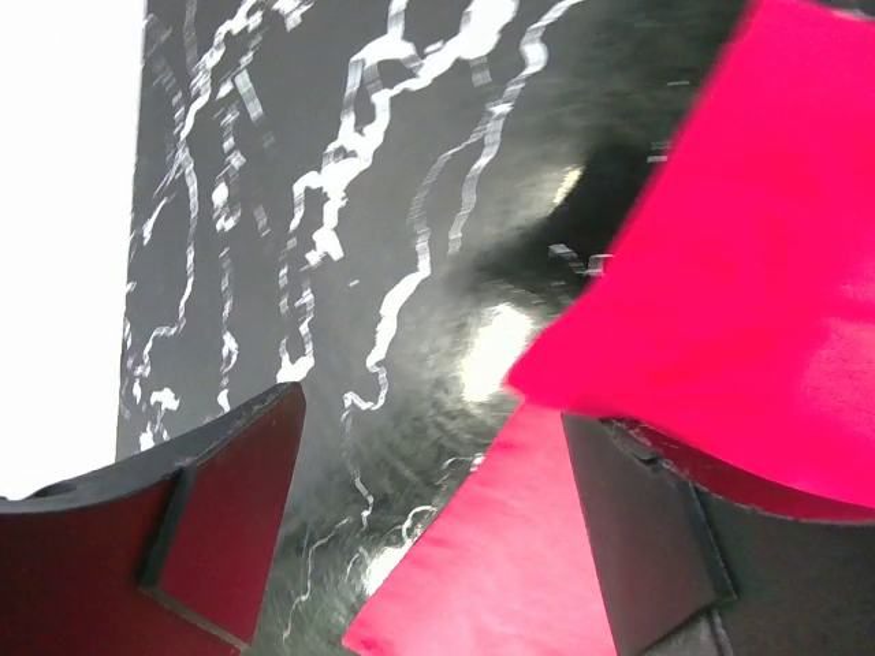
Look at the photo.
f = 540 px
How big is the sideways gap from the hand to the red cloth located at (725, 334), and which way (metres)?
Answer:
0.083 metres to the right
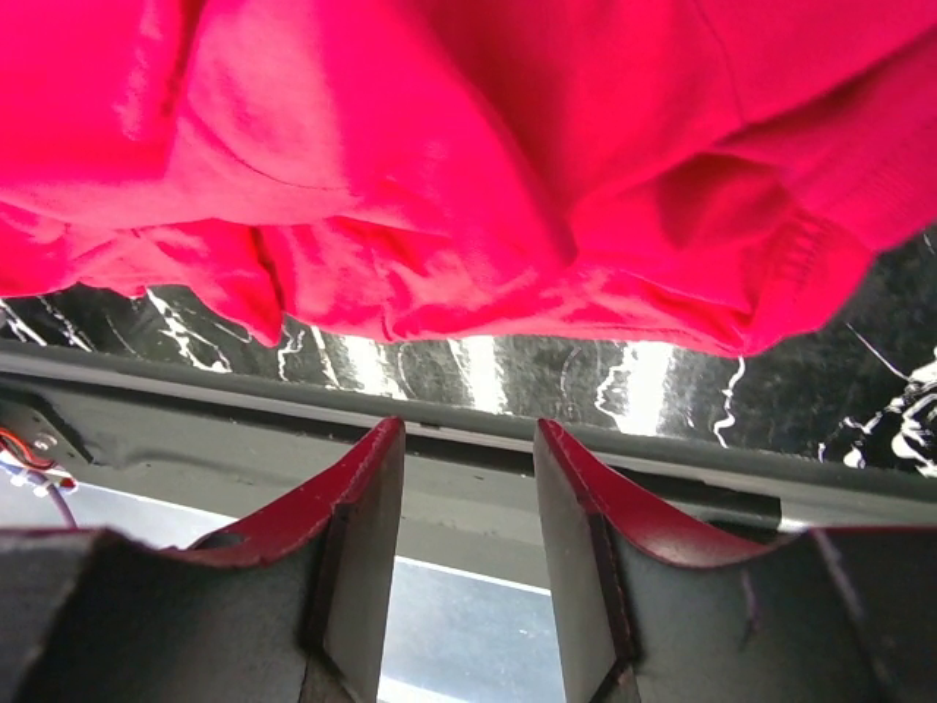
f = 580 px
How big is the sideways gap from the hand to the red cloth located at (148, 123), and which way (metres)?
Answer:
0.082 metres to the left
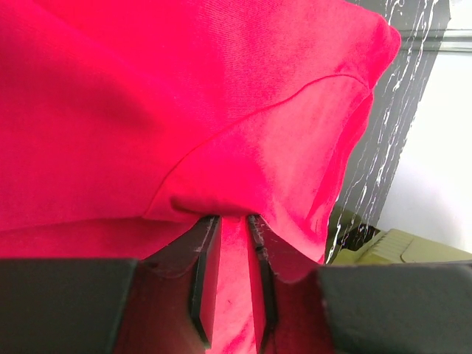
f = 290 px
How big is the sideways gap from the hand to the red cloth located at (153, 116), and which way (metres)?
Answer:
0.027 metres to the left
